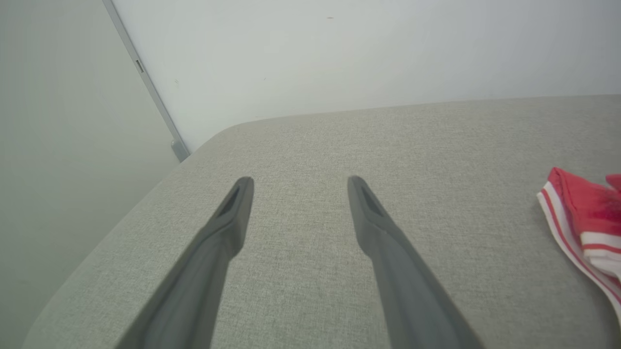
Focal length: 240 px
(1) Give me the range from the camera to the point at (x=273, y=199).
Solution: Roughly 28.6 cm.
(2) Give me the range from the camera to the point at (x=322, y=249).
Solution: Roughly 21.7 cm.
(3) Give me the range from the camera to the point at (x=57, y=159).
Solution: Roughly 53.3 cm.
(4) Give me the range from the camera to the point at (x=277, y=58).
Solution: Roughly 64.6 cm.
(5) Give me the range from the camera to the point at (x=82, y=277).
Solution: Roughly 26.5 cm.
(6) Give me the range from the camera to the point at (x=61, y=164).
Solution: Roughly 54.2 cm.
